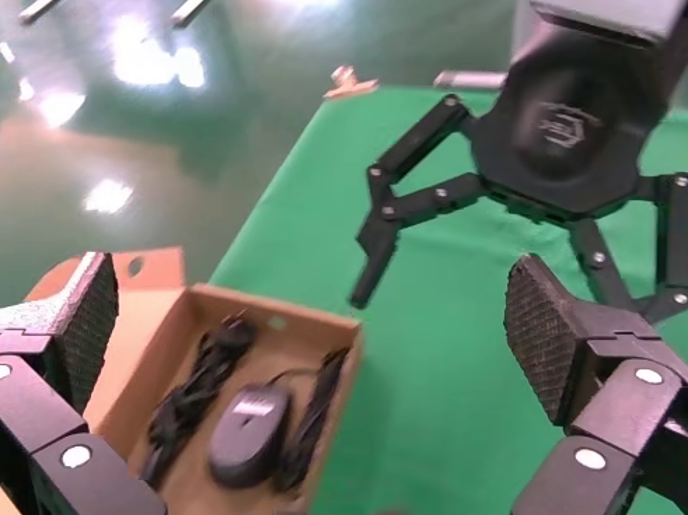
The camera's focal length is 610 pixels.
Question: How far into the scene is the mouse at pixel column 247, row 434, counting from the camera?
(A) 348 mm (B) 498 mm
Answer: B

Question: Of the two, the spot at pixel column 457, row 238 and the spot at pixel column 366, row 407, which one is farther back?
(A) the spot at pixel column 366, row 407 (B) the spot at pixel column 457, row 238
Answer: B

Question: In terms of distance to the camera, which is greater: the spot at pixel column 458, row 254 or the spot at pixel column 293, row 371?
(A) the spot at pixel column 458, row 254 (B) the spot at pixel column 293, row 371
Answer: A

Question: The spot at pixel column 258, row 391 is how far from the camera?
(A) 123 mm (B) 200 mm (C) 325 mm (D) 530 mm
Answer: D

